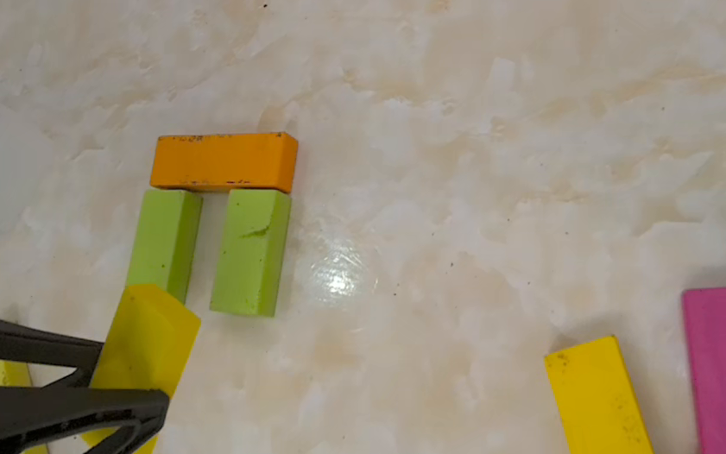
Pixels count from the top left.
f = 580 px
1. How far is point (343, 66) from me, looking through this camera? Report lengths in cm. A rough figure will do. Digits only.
33
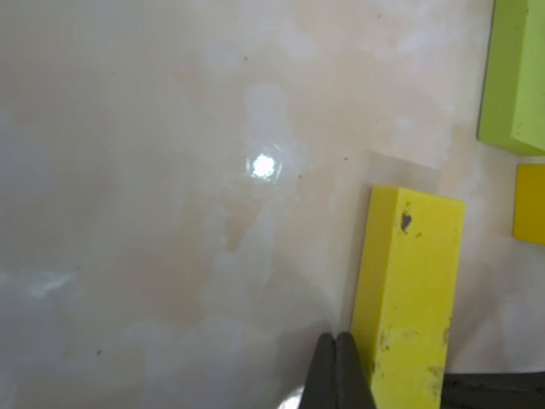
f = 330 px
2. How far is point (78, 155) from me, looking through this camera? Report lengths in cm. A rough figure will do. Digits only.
8
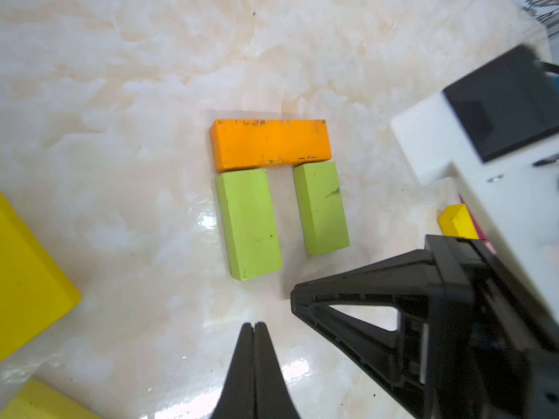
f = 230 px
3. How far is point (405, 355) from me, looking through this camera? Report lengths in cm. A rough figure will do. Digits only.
11
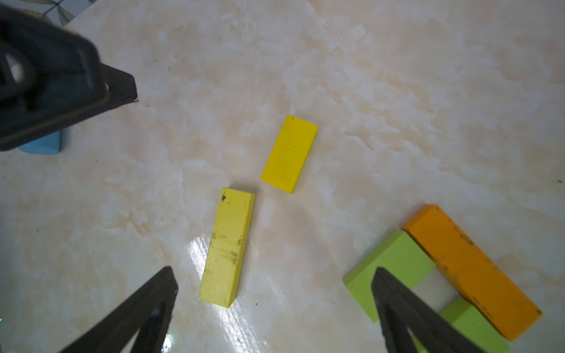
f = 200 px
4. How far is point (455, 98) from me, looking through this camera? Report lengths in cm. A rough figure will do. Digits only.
17
